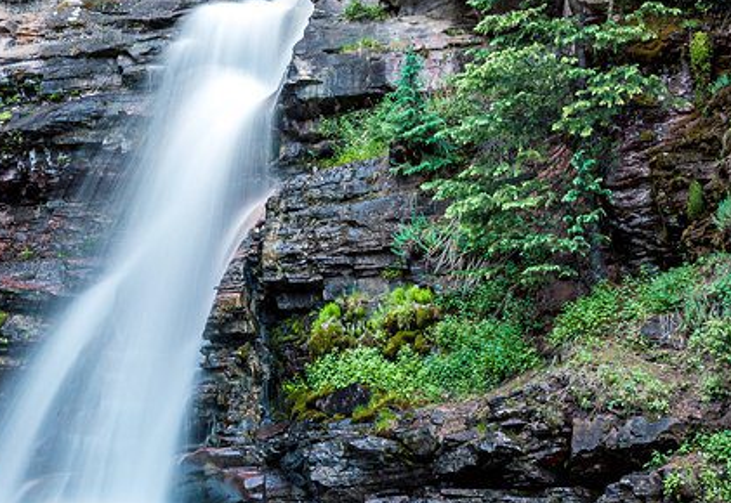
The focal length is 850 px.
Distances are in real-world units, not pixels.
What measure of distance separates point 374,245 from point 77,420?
5.82 metres

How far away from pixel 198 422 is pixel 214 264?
349cm

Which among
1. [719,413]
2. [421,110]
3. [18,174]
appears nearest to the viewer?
[719,413]

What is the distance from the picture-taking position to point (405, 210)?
13.9 meters

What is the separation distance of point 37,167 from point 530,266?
429 inches

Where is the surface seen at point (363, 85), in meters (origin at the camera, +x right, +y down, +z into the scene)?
(-0.06, -3.25, 17.14)

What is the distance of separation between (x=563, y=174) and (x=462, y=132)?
156cm

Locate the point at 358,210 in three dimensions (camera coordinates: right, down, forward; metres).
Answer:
(-0.13, -0.66, 14.07)

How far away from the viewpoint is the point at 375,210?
14002 mm

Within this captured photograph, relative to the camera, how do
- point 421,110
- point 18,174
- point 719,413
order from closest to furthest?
point 719,413
point 421,110
point 18,174

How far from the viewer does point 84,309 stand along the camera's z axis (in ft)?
51.0

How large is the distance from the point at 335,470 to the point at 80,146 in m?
10.3

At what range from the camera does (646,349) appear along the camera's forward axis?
34.9ft

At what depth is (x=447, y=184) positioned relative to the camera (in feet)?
40.3

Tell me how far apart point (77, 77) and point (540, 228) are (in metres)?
11.8

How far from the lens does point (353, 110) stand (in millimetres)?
17028

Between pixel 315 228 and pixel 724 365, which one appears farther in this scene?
pixel 315 228

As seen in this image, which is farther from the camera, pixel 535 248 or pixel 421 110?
pixel 421 110

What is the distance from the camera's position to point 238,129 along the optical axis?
1806cm

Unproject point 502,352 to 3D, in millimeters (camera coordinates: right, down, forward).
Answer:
(1824, 1376, 11668)

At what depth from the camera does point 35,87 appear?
1865 cm

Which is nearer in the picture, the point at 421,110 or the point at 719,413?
the point at 719,413

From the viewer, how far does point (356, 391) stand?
11.6m
